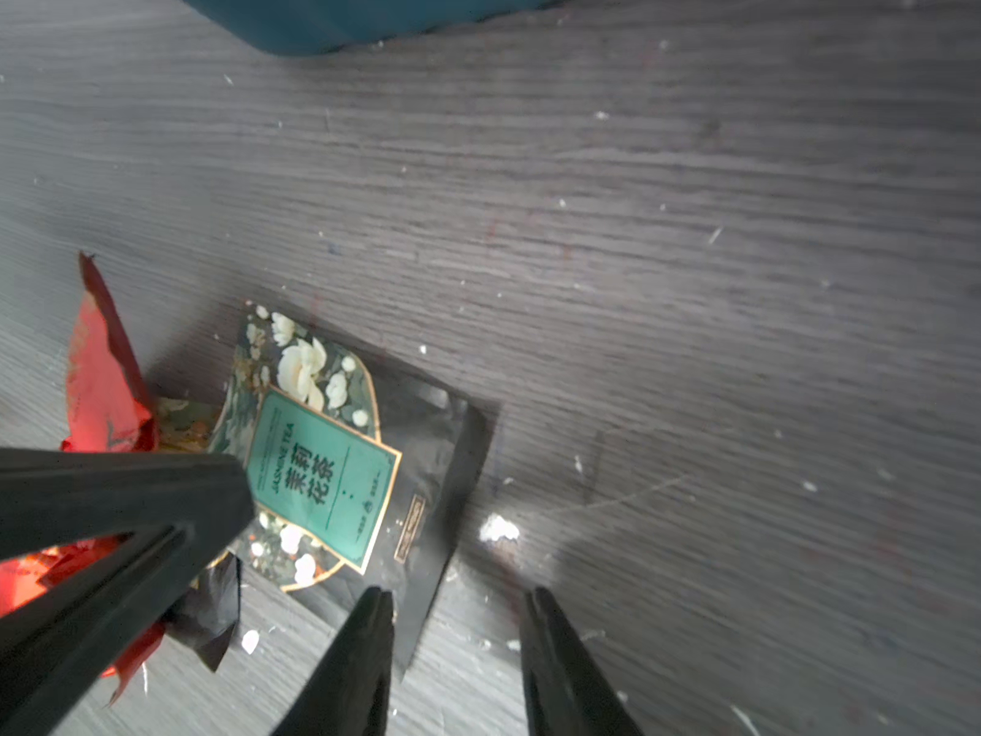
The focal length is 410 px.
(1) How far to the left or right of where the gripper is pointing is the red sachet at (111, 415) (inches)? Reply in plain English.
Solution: The side-to-side move that centers the gripper on the red sachet at (111, 415) is 4.4 in left.
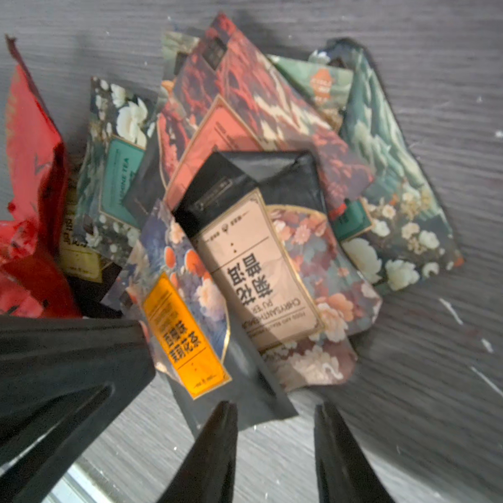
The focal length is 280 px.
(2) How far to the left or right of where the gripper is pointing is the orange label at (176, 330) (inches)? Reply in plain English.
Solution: The side-to-side move that centers the gripper on the orange label at (176, 330) is 1.6 in left.
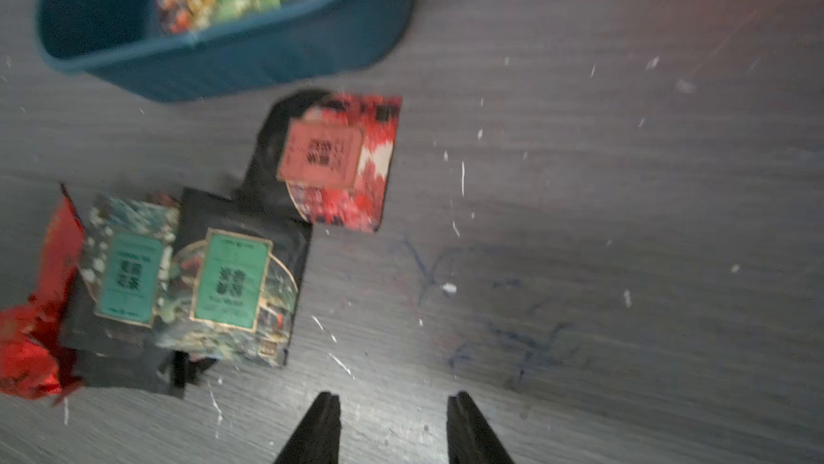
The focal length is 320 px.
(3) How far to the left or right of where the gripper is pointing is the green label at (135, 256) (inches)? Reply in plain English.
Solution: The side-to-side move that centers the gripper on the green label at (135, 256) is 6.3 in left.
